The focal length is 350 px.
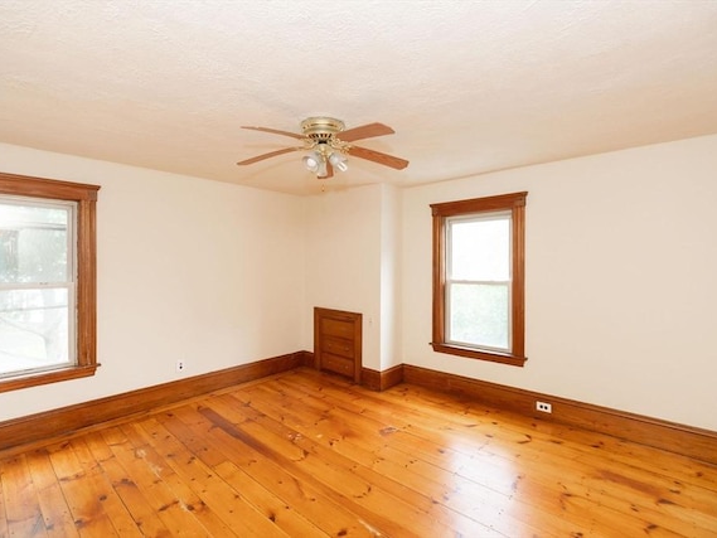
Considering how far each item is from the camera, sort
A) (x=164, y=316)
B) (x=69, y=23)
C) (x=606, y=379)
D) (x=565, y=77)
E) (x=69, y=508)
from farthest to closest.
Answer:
(x=164, y=316) → (x=606, y=379) → (x=69, y=508) → (x=565, y=77) → (x=69, y=23)

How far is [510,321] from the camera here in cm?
369

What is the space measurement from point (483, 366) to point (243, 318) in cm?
292

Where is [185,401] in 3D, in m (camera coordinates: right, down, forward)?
(-1.89, 1.45, 3.87)

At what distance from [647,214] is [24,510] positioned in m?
4.87

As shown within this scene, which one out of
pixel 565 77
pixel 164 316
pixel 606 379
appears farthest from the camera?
pixel 164 316

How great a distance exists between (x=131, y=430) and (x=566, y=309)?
163 inches

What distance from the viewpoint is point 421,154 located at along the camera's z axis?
3095 mm

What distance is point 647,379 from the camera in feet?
9.57

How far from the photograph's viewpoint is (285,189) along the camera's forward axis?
4.66 m

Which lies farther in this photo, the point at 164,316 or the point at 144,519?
the point at 164,316

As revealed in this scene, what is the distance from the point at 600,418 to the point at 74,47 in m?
4.38

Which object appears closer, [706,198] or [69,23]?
[69,23]

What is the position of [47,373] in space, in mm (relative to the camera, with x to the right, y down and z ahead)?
(-2683, 902, 3052)

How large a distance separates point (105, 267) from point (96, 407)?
4.29 ft

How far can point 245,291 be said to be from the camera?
4.51 m

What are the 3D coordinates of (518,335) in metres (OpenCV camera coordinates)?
(1.63, 0.68, 3.58)

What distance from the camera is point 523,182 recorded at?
3556 mm

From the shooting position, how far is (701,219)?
269cm

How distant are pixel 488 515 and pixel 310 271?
362 centimetres

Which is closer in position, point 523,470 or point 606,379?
point 523,470

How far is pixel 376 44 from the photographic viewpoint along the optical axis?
154 centimetres

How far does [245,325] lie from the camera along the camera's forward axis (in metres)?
4.51
